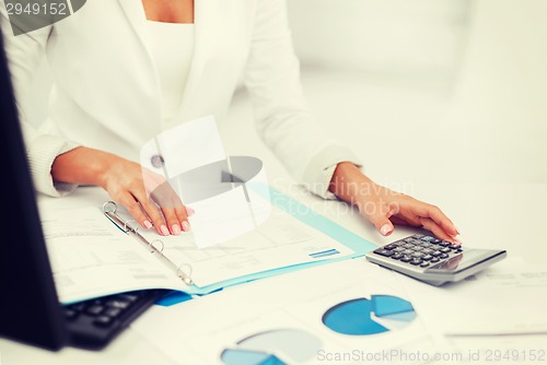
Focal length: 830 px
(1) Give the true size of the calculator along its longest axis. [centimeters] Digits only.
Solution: 17.5
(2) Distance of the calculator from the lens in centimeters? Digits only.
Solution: 104.7
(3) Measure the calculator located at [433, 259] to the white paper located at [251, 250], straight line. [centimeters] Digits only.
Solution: 23.4
